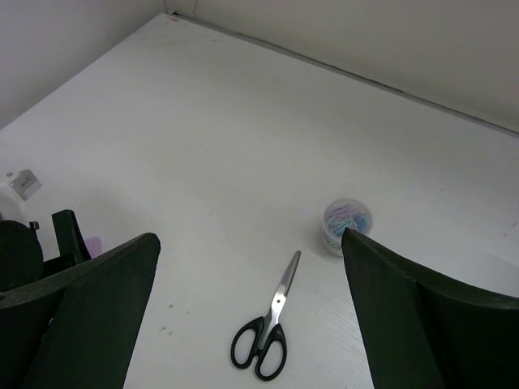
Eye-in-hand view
**gripper to the scissors: go left or go right? Answer in JSON.**
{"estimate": "right"}

**how far is the scissors in front of gripper along the direction its pointing
Use mm. Answer in JSON.**
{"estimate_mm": 41}

